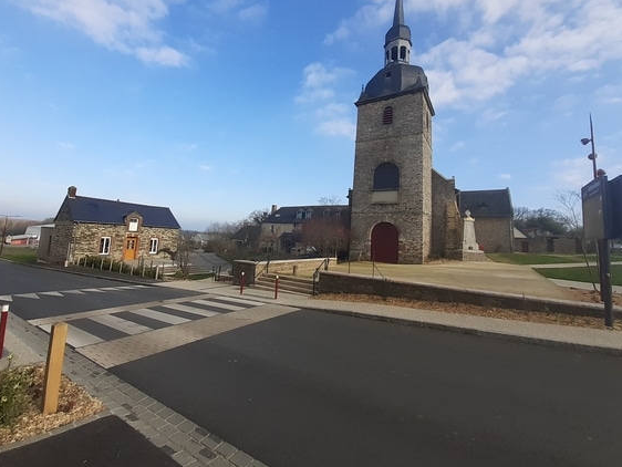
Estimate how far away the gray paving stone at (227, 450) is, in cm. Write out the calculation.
Opposite edges: (216, 443), (235, 454)
True size ≈ 21.4 cm
Size in pixels = sqrt((235 - 216)^2 + (454 - 443)^2) = 22 px
Focal length ≈ 330 px
Depth = focal length * true size / size in pixels = 330 * 21.4 / 22 = 321.0 cm
